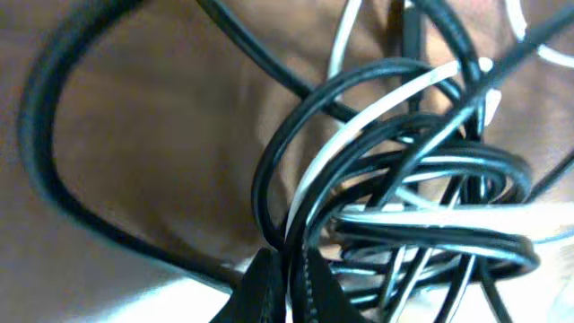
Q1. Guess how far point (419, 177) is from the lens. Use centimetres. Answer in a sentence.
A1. The camera is separated from point (419, 177) by 10.0 cm.

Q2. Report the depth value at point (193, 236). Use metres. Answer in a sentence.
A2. Relative to the camera, point (193, 236) sits at a depth of 0.091 m.

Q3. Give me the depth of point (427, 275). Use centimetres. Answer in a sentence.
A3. Seen from the camera, point (427, 275) lies at a depth of 12.5 cm.

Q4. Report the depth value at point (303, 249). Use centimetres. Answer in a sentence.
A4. Along the camera's viewing axis, point (303, 249) is 9.3 cm out.

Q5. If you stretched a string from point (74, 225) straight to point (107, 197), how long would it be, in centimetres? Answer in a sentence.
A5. The straight-line distance between point (74, 225) and point (107, 197) is 1.0 cm.

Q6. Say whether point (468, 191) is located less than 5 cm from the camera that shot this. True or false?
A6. False

